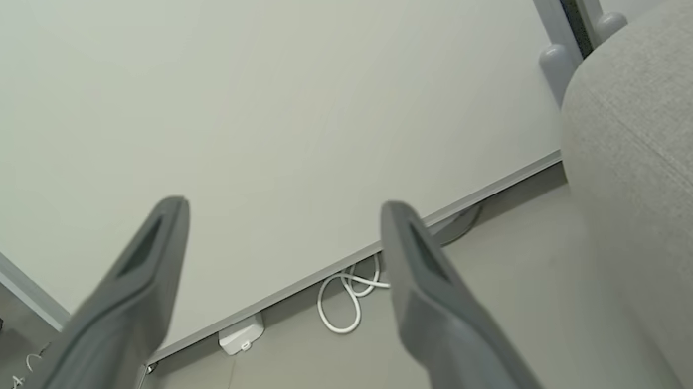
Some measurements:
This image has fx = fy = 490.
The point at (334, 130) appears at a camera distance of 76.4 cm.
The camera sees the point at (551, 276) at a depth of 74.2 cm.
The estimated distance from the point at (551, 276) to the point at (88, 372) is 75.9 cm.
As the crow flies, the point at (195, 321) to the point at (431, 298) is 95.9 cm.
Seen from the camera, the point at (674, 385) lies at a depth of 55.3 cm.
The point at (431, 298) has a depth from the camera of 8.1 cm.
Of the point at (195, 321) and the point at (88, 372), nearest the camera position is the point at (88, 372).
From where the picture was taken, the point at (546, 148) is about 80.8 cm away.
